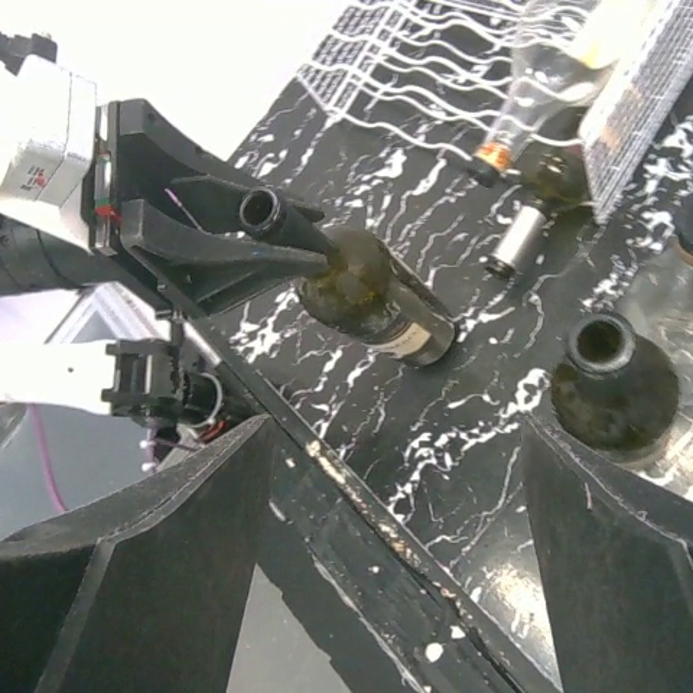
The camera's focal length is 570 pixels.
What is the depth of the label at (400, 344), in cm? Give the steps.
Physical size ≈ 4.4 cm
Opposite edges: (383, 353), (427, 331)
Size in the image = sqrt((427 - 383)^2 + (353 - 331)^2) = 49 px
Distance from the camera = focal length * physical size / size in the image = 570 * 4.4 / 49 = 51.2 cm
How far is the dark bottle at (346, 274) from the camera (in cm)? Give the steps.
Physical size ≈ 7.0 cm
Opposite edges: (322, 322), (369, 232)
Size in the image = sqrt((369 - 322)^2 + (322 - 232)^2) = 102 px
Distance from the camera = focal length * physical size / size in the image = 570 * 7.0 / 102 = 39.1 cm
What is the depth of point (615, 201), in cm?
55.7
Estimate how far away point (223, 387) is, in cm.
67.0
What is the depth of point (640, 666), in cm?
7.6
